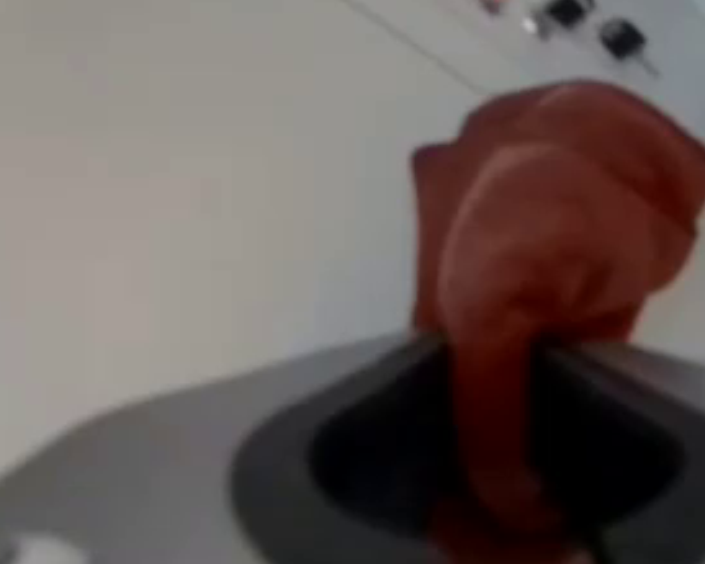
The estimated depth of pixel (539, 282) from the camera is 9.4cm.
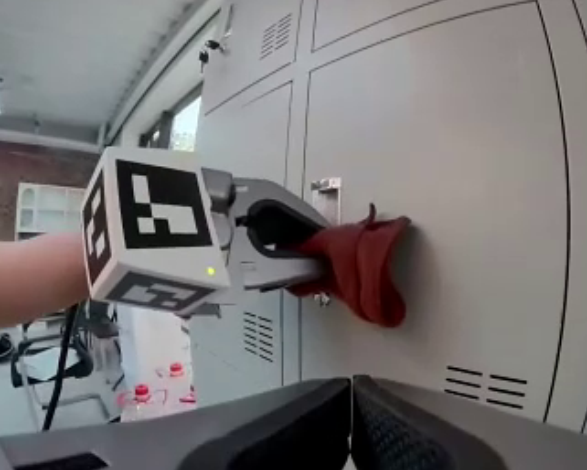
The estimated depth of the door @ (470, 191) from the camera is 18.5cm.
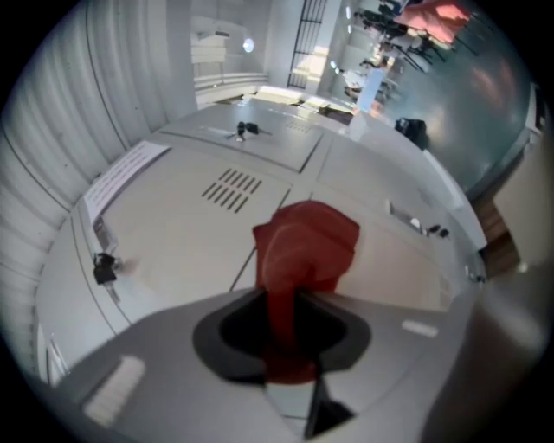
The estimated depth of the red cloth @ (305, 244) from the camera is 10.3cm.
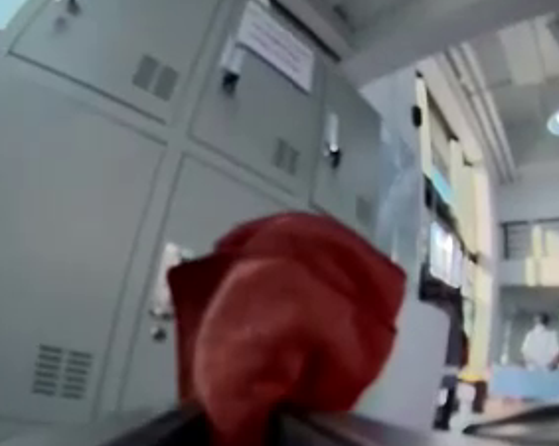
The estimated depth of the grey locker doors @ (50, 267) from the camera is 28.6cm.
